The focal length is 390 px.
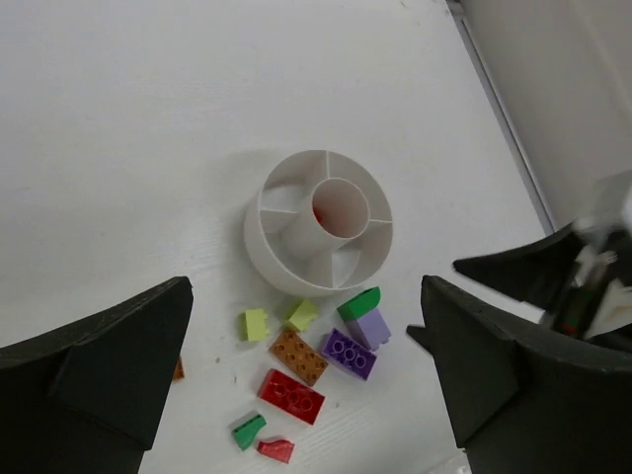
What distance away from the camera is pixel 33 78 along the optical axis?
1.320ft

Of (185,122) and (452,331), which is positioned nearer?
(452,331)

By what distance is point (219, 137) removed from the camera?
46.6cm

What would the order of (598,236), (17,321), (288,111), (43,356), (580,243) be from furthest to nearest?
(288,111), (17,321), (580,243), (598,236), (43,356)

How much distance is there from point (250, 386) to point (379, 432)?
163mm

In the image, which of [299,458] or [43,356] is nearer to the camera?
[43,356]

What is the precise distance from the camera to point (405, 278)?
0.516 m

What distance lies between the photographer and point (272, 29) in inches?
21.38

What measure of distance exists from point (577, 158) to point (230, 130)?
0.581m

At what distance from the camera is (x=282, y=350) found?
41.7cm

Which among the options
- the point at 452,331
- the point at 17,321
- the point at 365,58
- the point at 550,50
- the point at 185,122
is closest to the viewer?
the point at 452,331

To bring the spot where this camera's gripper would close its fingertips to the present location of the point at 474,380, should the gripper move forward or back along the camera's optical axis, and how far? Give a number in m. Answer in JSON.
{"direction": "back", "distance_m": 0.049}

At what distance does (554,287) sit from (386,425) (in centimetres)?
26.5

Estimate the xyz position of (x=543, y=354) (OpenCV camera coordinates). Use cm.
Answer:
(4.2, 2.1, 7.2)

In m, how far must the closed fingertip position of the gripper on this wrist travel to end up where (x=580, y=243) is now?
0.199

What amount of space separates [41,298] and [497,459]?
1.308ft

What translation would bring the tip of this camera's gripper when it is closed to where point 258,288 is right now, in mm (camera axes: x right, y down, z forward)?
(-62, 36, 286)

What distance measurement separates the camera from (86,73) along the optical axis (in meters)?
0.425

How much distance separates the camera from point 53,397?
7.5 cm

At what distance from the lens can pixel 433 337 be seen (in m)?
0.137

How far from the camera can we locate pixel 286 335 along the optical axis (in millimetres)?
421

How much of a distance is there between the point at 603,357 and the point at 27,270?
43.2cm

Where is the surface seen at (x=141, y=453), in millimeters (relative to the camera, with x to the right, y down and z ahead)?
(-52, 62, 111)

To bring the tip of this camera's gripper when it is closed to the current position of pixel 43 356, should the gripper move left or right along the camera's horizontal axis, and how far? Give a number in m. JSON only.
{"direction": "left", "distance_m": 0.047}

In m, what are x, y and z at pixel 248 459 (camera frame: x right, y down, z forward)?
(-0.071, 0.218, 0.385)

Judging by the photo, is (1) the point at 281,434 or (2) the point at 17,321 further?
(1) the point at 281,434

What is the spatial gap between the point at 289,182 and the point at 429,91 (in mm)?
335
